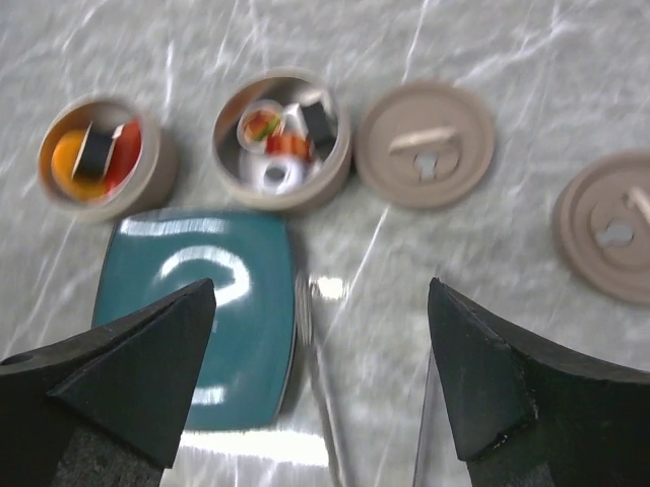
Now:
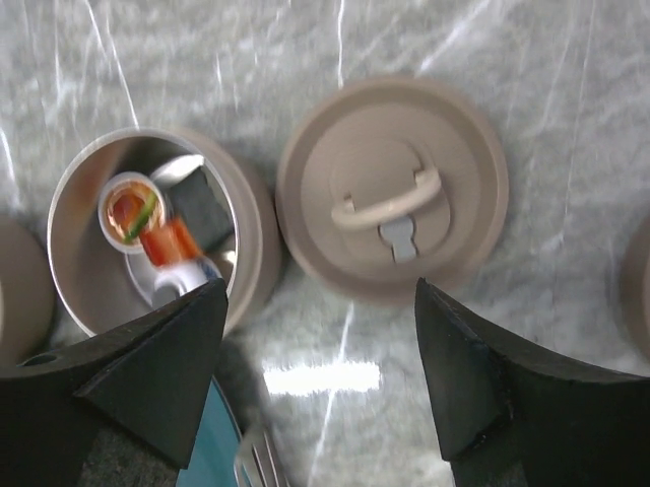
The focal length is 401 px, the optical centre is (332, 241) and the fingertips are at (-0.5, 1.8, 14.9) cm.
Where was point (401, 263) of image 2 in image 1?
[424, 181]
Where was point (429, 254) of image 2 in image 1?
[441, 179]
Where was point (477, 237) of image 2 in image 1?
[472, 173]
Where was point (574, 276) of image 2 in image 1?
[525, 210]
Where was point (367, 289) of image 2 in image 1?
[399, 195]
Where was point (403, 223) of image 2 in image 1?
[430, 158]
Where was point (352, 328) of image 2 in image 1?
[383, 225]
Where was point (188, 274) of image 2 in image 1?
[291, 164]
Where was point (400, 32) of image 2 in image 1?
[443, 66]
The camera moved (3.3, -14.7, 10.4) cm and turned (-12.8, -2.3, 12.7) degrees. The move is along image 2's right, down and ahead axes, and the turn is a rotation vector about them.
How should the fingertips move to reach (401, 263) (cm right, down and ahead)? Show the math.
In image 1: (424, 181)
Lens distortion: small
Without the rotation = (424, 181) rotated by (12.8, 2.3, -12.7) degrees = (421, 61)
Shift in y = 61 - 263 = -202 px
Pixels from centre = 61 - 241 = -180 px
Depth = (focal length * move down - pixels from centre * move ahead) / shift = (401 * (-14.7) - (-180) * 10.4) / (-202) = (-5894.7 - (-1872)) / (-202) = -4022.7 / (-202) = 19.9 cm
Right of the camera = (x - centre x) * depth / focal length = (401 - 332) * 19.9 / 401 = 3.4 cm
Down from the camera = (y - centre y) * depth / focal length = (263 - 241) * 19.9 / 401 = 1.1 cm
From the fingertips = (right, down, depth) - fingertips = (3.4, 1.1, 19.9) - (-0.5, 1.8, 14.9) = (3.9, -0.7, 5.0) cm
Between the fingers? no
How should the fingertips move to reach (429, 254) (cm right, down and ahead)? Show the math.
In image 1: (441, 179)
Lens distortion: small
Without the rotation = (441, 179) rotated by (12.8, 2.3, -12.7) degrees = (439, 55)
Shift in y = 55 - 254 = -199 px
Pixels from centre = 55 - 241 = -186 px
Depth = (focal length * move down - pixels from centre * move ahead) / shift = (401 * (-14.7) - (-186) * 10.4) / (-199) = (-5894.7 - (-1934.4)) / (-199) = -3960.3 / (-199) = 19.9 cm
Right of the camera = (x - centre x) * depth / focal length = (429 - 332) * 19.9 / 401 = 4.8 cm
Down from the camera = (y - centre y) * depth / focal length = (254 - 241) * 19.9 / 401 = 0.6 cm
From the fingertips = (right, down, depth) - fingertips = (4.8, 0.6, 19.9) - (-0.5, 1.8, 14.9) = (5.3, -1.2, 5.0) cm
Between the fingers? no
